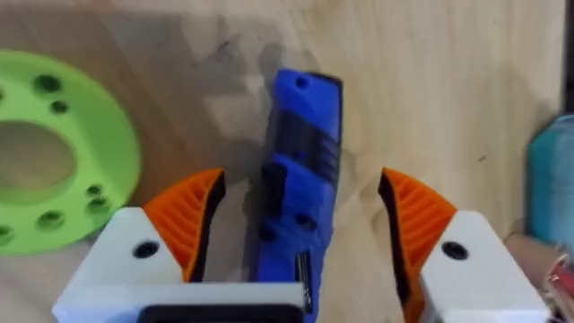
The depth at the blue screwdriver near (305, 135) is twenty centimetres.
The picture puts point (492, 138) at a depth of thirty-seven centimetres.
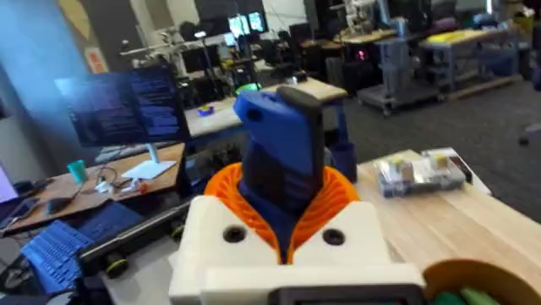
The depth at point (410, 108) is three hundred eighty-six centimetres.
The picture puts point (352, 51) at a depth of four hundred eighty-three centimetres.
